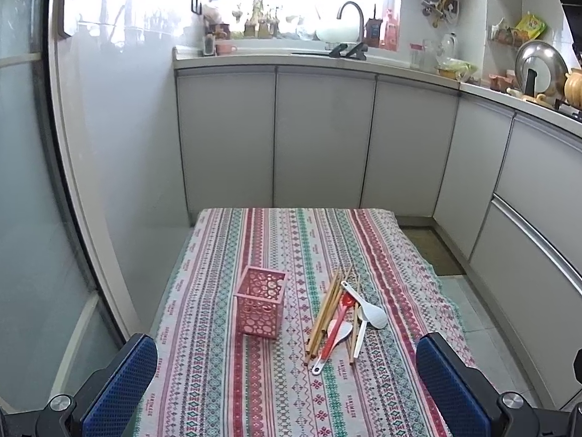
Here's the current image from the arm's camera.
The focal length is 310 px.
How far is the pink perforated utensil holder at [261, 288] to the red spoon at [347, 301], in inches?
My estimate is 7 inches.
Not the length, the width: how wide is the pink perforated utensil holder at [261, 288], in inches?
3 inches, roughly.
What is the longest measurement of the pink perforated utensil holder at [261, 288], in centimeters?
Maybe 12 centimeters.
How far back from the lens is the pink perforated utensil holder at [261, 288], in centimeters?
Depth: 56 centimeters.
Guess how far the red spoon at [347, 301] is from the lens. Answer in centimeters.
It's 62 centimeters away.
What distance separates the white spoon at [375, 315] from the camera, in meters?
Close to 0.58 meters.
